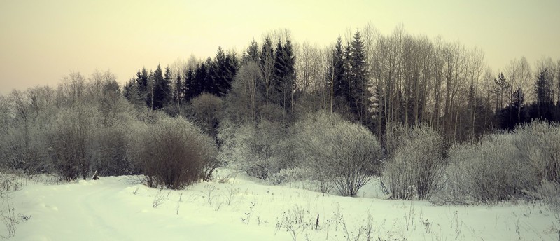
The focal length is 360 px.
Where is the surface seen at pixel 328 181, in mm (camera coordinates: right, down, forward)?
(3375, 4201, 24719)

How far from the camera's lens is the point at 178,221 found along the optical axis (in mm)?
9359

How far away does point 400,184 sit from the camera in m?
22.0

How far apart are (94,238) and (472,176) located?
18155 millimetres

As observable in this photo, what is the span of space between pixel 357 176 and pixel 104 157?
22878 mm

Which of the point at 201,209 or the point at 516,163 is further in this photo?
the point at 516,163

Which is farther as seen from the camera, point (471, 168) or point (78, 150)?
point (78, 150)

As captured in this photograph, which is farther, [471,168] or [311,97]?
[311,97]

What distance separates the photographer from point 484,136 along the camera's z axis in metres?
28.5

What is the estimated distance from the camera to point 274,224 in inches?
405

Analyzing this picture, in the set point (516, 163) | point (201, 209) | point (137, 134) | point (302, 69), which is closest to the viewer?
point (201, 209)

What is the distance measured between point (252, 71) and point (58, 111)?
23775mm

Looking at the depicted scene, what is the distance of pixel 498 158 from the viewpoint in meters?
19.0

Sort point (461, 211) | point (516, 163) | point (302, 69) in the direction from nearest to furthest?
1. point (461, 211)
2. point (516, 163)
3. point (302, 69)

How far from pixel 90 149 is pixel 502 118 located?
58.7 m

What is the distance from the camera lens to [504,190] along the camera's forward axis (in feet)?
60.3

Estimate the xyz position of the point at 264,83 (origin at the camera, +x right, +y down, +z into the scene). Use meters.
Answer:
(-2.14, -5.09, 48.41)

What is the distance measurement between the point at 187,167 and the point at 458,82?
35.7m

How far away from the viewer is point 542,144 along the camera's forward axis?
18.6m

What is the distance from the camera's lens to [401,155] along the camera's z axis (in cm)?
2227

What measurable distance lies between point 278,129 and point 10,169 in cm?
2352

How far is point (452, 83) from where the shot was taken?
4216cm

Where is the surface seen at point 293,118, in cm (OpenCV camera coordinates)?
(167, -30, 4372)
